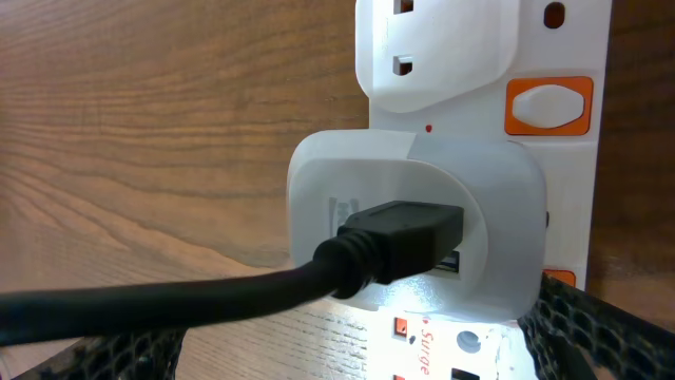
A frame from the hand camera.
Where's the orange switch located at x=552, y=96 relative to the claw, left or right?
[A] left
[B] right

B

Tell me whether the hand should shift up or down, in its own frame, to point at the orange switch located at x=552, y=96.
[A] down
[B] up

B

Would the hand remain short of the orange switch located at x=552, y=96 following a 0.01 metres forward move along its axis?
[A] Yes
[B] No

A

